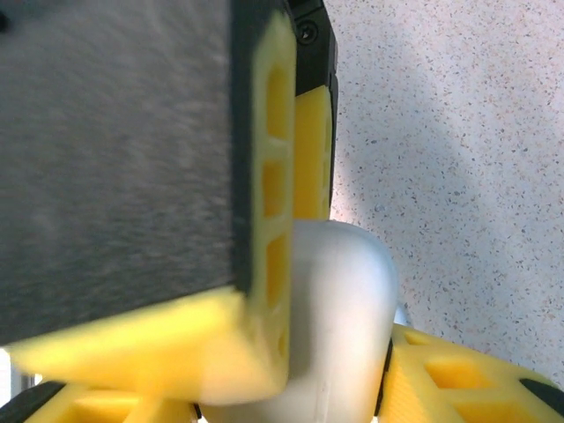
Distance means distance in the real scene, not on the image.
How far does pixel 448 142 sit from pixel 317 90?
0.867ft

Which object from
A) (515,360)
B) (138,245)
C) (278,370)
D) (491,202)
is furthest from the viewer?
(491,202)

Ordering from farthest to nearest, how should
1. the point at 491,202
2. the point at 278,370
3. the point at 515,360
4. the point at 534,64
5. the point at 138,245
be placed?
the point at 534,64 → the point at 491,202 → the point at 515,360 → the point at 278,370 → the point at 138,245

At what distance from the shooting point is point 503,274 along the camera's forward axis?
0.920 feet

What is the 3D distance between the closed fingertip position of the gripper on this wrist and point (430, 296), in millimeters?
216

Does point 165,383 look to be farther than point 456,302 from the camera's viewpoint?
No

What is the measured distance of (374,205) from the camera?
0.295 m

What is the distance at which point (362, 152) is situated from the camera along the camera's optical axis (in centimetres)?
31.0

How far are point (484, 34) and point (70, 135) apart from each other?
1.435 ft

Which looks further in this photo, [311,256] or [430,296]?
[430,296]

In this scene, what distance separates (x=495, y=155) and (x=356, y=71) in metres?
0.152

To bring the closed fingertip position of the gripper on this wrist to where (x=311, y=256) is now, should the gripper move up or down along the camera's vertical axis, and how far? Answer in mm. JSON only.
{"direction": "up", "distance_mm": 27}

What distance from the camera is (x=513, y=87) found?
1.107 feet

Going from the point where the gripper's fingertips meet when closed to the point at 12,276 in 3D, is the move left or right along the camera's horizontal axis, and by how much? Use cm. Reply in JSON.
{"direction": "left", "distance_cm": 2.9}

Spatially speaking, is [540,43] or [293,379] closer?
[293,379]

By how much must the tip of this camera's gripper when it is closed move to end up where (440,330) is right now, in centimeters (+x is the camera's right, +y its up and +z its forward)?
(12.0, -5.5, 17.3)

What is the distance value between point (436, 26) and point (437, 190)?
0.613 feet

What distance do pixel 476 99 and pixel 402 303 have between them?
0.214m

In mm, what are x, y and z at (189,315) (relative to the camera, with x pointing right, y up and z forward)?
(-9, -10, 34)

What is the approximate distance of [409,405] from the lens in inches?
2.60

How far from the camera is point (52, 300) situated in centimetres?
3.5

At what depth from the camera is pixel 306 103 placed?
94mm

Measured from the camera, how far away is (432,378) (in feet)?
0.219

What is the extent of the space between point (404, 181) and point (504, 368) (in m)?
0.253

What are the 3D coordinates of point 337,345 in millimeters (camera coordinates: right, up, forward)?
(10, -25, 65)

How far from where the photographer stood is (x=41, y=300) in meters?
0.035

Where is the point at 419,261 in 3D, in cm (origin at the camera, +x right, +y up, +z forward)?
(11.2, -3.8, 28.2)
